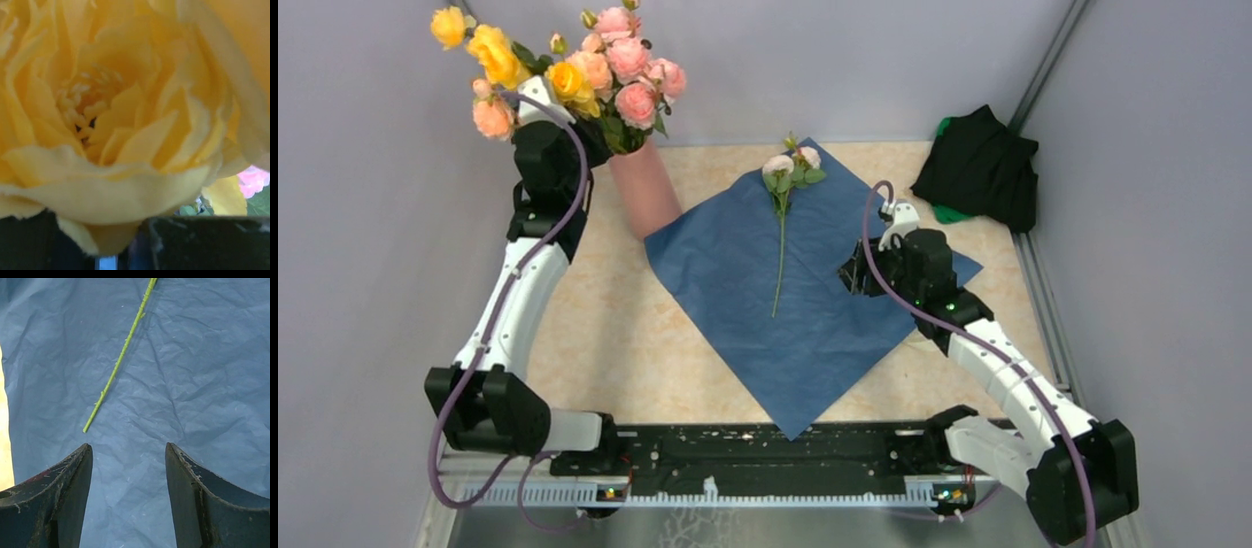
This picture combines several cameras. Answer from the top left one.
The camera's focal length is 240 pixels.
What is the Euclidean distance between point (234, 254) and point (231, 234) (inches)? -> Approx. 0.1 in.
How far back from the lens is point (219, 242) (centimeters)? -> Approx. 3.5 cm.
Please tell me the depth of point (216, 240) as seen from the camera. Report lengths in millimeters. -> Approx. 35 mm.
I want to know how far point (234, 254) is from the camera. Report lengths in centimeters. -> Approx. 3.3 cm.
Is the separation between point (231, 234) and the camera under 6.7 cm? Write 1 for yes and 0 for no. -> 1
